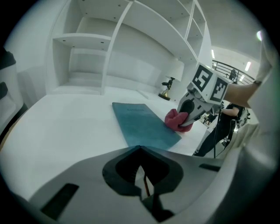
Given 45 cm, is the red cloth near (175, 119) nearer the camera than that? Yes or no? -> Yes.
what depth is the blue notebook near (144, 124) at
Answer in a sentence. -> Along the camera's viewing axis, the blue notebook near (144, 124) is 18.0 cm out.
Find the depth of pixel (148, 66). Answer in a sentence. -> The depth of pixel (148, 66) is 53.5 cm.
